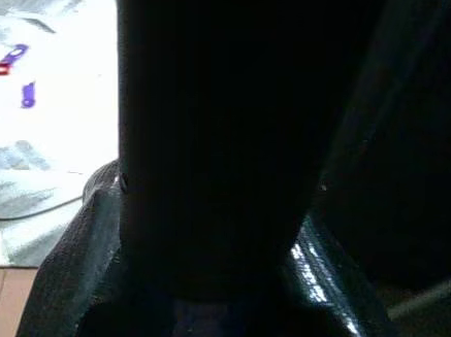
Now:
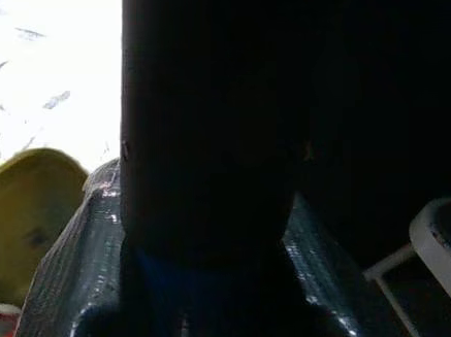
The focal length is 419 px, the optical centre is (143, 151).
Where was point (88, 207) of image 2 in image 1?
on the gripper
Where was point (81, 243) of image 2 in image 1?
on the gripper
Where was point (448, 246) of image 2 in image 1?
out of view
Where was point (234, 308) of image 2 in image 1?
on the gripper
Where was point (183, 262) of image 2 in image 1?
on the gripper
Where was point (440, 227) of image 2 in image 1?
out of view
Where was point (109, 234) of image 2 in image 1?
on the gripper
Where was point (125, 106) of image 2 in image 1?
on the gripper
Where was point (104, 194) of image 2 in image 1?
on the gripper
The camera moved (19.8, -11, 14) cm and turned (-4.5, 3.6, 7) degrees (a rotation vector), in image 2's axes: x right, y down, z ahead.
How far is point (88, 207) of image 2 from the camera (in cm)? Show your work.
In image 1: it moves with the camera, so can't triangulate
Depth by eye ≈ 7.0 cm
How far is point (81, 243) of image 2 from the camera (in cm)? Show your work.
In image 1: it moves with the camera, so can't triangulate
Depth by eye ≈ 6.3 cm
